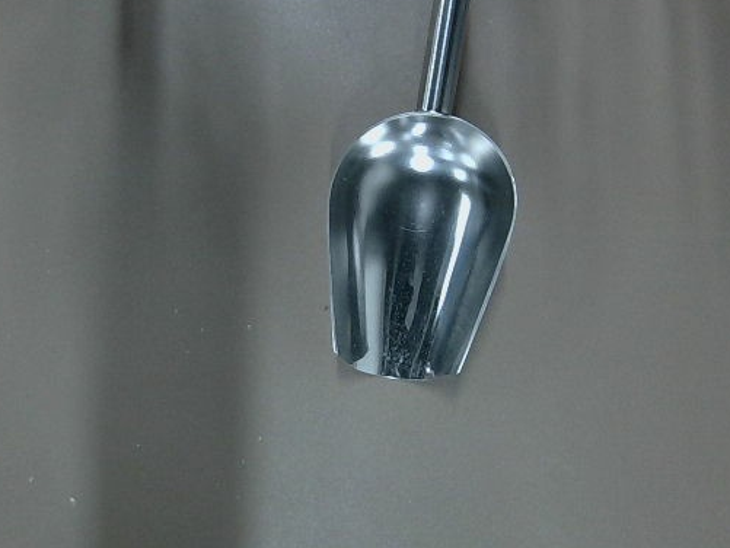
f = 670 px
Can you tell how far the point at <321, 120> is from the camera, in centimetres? That's 38.8cm.
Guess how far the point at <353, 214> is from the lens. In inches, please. Its depth is about 14.2in.
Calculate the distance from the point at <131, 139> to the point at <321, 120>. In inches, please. My estimate is 4.4in.
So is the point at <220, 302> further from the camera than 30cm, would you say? yes
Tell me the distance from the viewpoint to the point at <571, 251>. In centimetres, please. Somewhere near 39.1cm.
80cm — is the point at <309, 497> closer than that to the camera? yes
